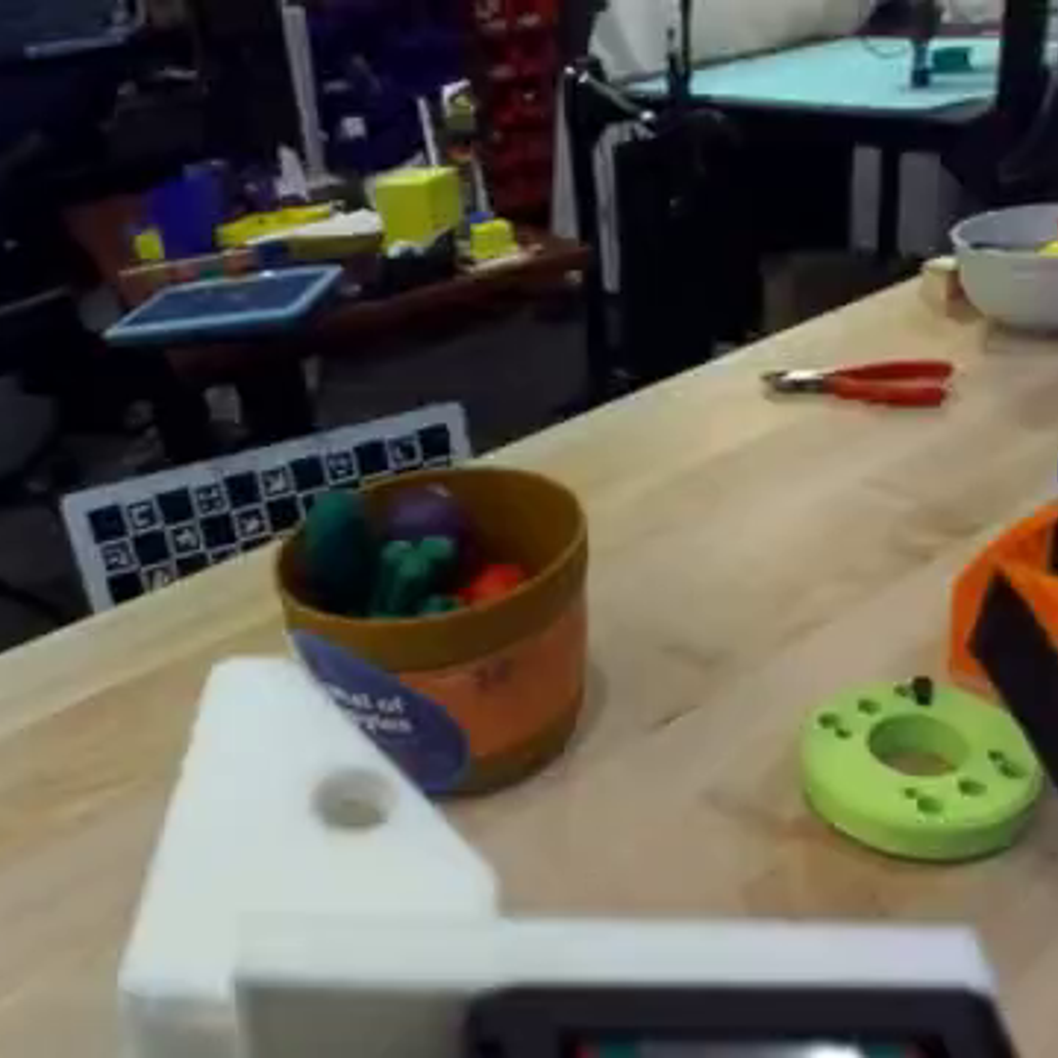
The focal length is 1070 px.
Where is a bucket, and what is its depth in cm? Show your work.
Location: (456, 686)
Edge pixels: (289, 631), (586, 631)
Size in the image = 586 - 289 = 297 px
True size ≈ 12.6 cm
Depth = focal length × true size / size in the image = 1070 × 12.6 / 297 = 45.4 cm
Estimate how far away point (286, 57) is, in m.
3.76
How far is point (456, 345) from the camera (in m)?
3.99
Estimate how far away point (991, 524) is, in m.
0.60
